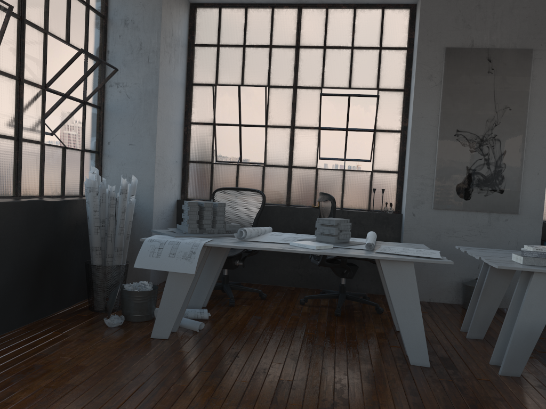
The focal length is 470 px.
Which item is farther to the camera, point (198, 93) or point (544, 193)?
point (198, 93)

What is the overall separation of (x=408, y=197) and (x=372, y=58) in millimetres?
1607

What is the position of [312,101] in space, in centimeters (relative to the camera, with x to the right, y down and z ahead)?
(45, -131, 534)

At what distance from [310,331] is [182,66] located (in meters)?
3.36

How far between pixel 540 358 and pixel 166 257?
2700 millimetres

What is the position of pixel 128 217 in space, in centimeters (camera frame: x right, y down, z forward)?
(-120, 0, 392)

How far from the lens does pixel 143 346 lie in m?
3.12

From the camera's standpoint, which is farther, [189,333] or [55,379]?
[189,333]

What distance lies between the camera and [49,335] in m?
3.22

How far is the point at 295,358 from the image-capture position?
3.05m

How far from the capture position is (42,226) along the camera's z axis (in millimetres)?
3541

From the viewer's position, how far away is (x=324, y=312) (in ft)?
14.0

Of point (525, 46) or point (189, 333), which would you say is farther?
point (525, 46)

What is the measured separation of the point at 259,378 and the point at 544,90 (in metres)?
4.06

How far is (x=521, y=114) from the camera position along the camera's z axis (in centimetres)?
472

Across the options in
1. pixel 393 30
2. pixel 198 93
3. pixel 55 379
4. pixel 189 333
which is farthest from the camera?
pixel 198 93

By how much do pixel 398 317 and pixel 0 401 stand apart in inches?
89.3

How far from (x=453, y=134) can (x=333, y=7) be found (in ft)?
6.35

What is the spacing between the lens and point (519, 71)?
15.4ft

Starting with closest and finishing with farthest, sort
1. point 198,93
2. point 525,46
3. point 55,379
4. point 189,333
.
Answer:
point 55,379, point 189,333, point 525,46, point 198,93

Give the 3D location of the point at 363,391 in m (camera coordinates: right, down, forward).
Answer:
(0.50, 0.96, 2.60)

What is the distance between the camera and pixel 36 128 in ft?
12.5

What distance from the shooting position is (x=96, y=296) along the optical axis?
3821mm
